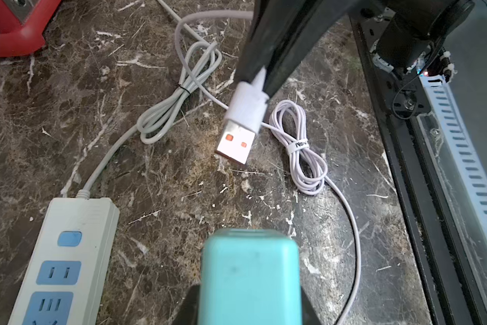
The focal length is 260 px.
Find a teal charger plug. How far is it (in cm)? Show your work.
Location: (249, 314)
Edges: (199, 304), (300, 304)
Size in the image = 300 - 199 = 101 px
Real size: about 2.6 cm
Depth = focal length * real size / size in the image = 260 * 2.6 / 101 = 6.7 cm
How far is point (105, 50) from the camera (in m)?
0.386
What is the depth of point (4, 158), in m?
0.298
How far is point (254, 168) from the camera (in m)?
0.318
